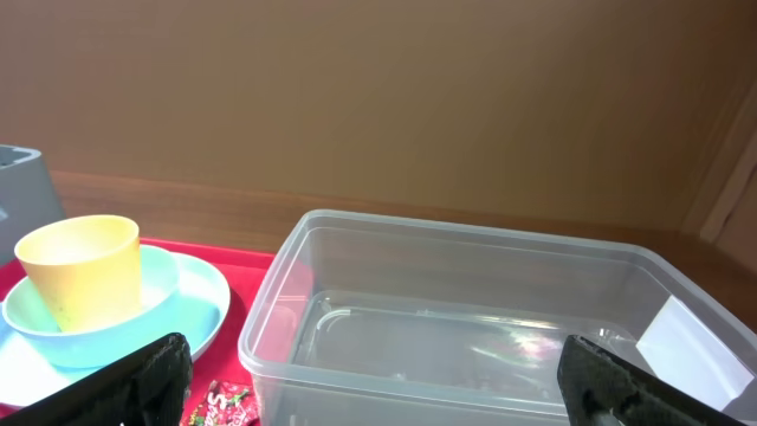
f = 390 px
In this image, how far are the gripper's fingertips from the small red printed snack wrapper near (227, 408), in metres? 0.219
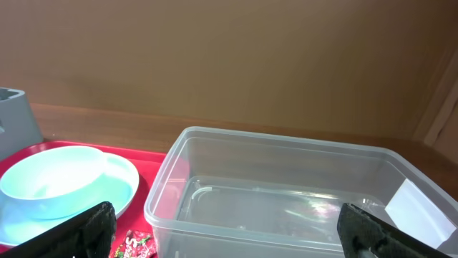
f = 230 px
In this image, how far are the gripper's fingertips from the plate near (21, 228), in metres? 0.321
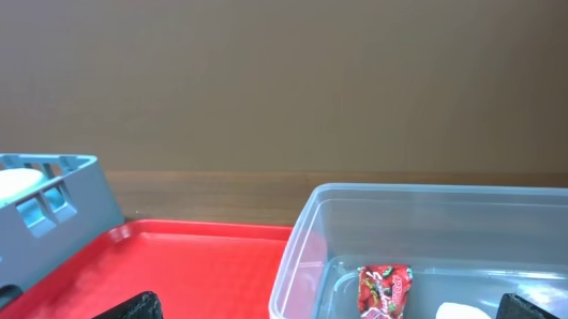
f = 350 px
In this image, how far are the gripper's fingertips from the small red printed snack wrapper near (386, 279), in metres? 0.269
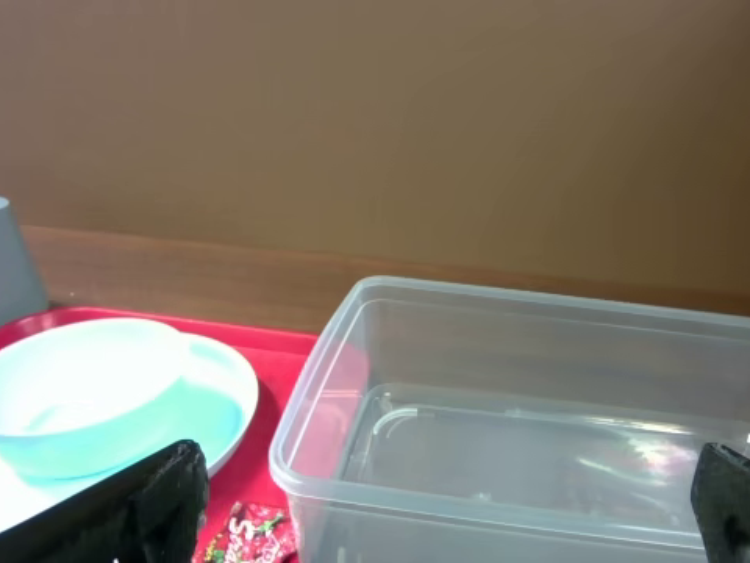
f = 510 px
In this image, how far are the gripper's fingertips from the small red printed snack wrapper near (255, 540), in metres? 0.219
